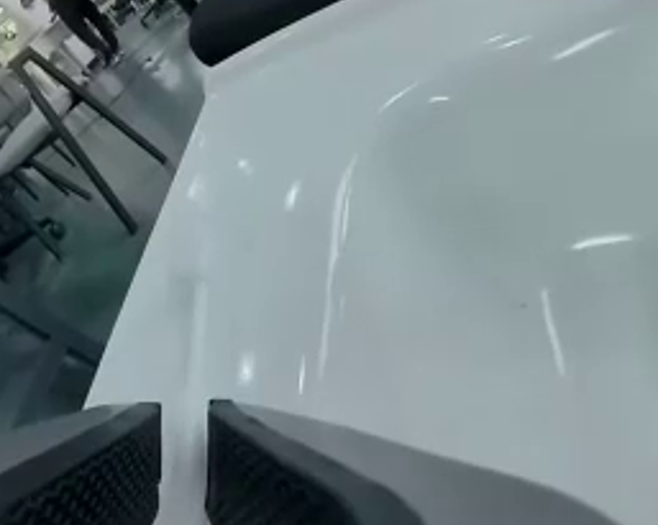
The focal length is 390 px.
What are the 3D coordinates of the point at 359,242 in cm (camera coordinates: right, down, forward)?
(1.2, -0.8, 15.4)

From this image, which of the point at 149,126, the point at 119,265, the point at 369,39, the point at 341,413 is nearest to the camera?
the point at 341,413

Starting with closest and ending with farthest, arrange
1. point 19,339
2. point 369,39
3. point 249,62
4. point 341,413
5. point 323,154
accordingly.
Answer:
point 341,413
point 323,154
point 369,39
point 249,62
point 19,339

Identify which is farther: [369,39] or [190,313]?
[369,39]

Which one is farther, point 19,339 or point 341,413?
point 19,339

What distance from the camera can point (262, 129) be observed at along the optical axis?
0.204 meters

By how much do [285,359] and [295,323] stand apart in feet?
0.044

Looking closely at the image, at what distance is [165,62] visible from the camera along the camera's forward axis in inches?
85.02

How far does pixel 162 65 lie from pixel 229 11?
2.116 metres

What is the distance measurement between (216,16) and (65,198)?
1.458 metres

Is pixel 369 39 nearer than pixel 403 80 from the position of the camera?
No

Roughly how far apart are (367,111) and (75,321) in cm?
108.6

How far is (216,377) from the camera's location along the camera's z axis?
5.35 inches

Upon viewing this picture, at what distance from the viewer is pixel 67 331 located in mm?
754

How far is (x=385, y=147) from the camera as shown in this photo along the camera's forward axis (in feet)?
0.553

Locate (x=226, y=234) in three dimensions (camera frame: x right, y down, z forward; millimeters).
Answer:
(-45, -12, 171)

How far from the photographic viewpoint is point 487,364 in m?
0.133

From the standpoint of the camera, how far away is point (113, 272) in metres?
1.017

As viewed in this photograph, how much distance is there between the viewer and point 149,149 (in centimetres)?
119.0

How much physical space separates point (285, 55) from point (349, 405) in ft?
0.696

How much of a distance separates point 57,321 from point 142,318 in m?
0.781

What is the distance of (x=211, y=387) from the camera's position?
0.133m

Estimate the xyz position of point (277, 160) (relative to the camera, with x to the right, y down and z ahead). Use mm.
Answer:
(-23, -50, 186)
